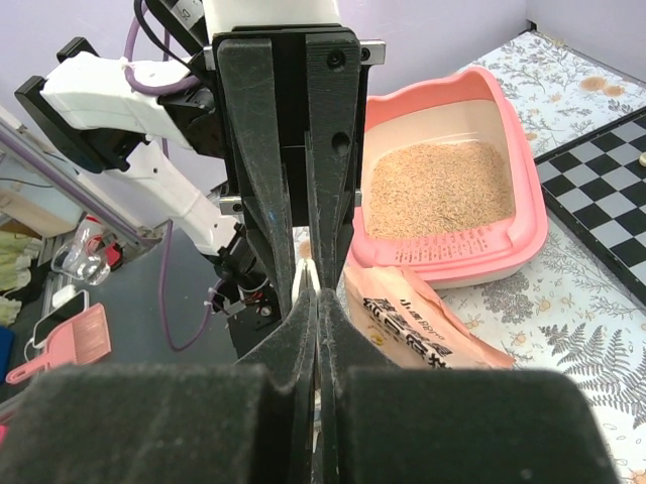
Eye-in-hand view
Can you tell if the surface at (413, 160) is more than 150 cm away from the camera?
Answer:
No
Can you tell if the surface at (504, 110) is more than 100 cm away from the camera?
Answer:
No
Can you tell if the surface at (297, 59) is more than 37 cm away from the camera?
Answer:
No
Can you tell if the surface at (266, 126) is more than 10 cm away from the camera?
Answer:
Yes
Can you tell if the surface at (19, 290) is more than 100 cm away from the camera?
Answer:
Yes
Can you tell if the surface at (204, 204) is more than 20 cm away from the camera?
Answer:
Yes
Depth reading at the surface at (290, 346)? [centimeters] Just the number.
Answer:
9.4
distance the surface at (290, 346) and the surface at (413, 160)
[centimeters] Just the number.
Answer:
71.0
